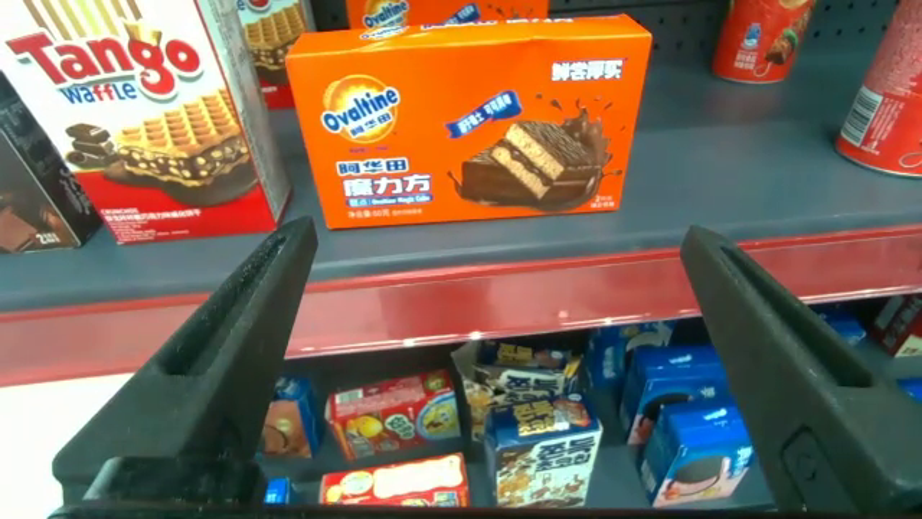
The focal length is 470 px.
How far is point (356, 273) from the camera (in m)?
0.259
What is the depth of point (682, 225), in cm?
27.2
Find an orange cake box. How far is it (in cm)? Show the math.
Position in the image: (468, 117)
Endpoints: (303, 132), (638, 110)
Span in pixels = √((638 - 303)² + (132 - 110)²) = 336 px
Real span ≈ 17.5 cm
Distance = focal length · real span / span in pixels = 470 · 17.5 / 336 = 24.5 cm
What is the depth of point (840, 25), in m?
0.502
